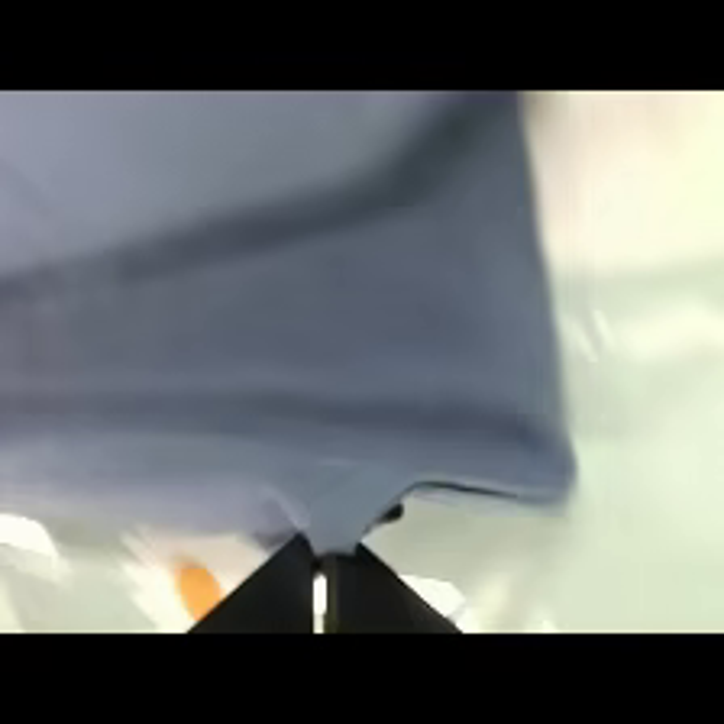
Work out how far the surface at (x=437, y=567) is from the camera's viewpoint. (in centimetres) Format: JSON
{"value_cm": 28.2}
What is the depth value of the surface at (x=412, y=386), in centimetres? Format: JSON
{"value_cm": 26.3}
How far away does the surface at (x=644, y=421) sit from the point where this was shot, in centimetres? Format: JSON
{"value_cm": 21.3}
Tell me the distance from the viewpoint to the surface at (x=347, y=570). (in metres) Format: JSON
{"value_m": 0.161}
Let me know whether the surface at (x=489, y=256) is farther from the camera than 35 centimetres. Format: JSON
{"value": false}
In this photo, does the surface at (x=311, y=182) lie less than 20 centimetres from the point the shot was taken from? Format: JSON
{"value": false}
